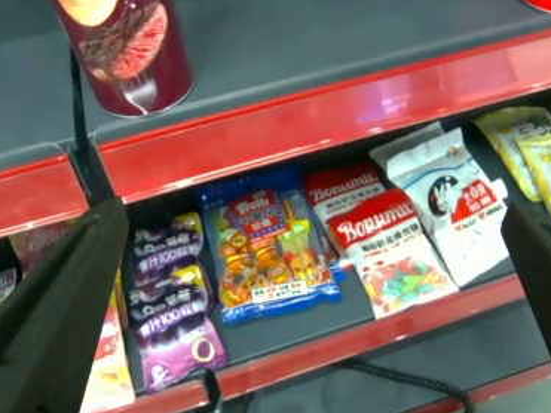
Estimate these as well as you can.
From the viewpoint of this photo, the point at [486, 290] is 0.679 m away.
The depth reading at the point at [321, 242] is 0.701 m.
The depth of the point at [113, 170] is 0.303 m.
